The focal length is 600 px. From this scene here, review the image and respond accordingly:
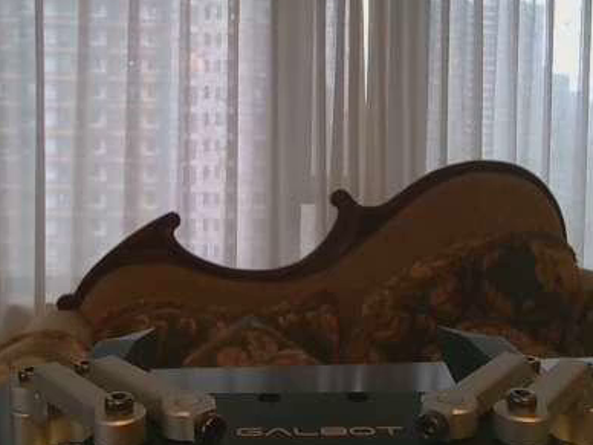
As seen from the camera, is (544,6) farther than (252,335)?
Yes

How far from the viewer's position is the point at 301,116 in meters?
2.520

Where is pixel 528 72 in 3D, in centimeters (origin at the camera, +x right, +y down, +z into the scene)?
(103.6, -67.3, 272.2)

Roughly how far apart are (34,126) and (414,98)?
1592 mm

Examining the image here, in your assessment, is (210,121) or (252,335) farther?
(210,121)

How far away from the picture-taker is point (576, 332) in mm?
1775

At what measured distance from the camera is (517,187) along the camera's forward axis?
2.050 metres

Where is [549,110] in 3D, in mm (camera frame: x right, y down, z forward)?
(1138, -505, 2749)

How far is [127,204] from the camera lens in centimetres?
240.4

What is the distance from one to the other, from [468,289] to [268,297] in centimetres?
58.6

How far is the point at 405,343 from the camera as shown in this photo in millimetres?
1698

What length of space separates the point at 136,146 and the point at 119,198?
220mm

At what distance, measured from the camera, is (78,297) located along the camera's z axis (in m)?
1.804

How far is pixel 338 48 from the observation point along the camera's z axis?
2.539 meters

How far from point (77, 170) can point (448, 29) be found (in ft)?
5.542

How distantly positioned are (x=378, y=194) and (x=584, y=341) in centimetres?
107.9

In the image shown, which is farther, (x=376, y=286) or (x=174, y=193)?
(x=174, y=193)

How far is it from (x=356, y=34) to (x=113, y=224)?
128.9 cm

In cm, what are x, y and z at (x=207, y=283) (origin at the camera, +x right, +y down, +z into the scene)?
(-27.9, 18.9, 186.6)

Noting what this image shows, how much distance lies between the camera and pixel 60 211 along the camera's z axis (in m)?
2.357

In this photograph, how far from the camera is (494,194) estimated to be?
2.027m
